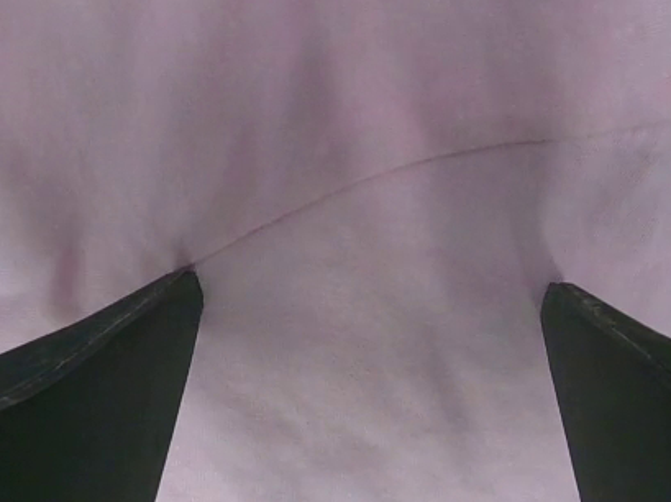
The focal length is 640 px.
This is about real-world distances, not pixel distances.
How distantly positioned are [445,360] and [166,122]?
0.087m

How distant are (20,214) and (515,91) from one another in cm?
11.6

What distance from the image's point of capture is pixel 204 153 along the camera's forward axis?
14.4cm

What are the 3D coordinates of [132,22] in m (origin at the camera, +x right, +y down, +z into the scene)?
(-0.042, -0.048, 0.135)

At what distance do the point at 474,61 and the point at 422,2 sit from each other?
0.016m

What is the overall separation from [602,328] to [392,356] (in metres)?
0.061

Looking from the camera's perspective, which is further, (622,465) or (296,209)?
(296,209)

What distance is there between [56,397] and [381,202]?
8.0 centimetres

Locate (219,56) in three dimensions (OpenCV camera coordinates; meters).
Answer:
(-0.025, -0.041, 0.136)

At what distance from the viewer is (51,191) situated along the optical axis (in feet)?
0.493

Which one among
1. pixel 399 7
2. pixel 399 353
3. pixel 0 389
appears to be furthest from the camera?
pixel 399 353

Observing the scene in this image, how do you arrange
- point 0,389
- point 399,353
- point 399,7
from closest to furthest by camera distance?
1. point 0,389
2. point 399,7
3. point 399,353

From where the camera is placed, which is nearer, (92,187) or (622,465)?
(622,465)

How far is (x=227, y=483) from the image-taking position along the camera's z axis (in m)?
0.179

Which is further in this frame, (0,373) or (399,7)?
(399,7)

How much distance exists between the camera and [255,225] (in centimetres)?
15.0

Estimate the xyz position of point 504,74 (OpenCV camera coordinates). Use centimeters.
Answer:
(3.6, -3.7, 13.3)

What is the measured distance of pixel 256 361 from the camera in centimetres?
16.4

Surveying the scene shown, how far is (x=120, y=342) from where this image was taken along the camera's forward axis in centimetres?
11.1

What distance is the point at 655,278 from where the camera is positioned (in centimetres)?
14.8

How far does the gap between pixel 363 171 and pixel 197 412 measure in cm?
7.8

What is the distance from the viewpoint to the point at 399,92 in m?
0.136

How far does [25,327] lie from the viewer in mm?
164
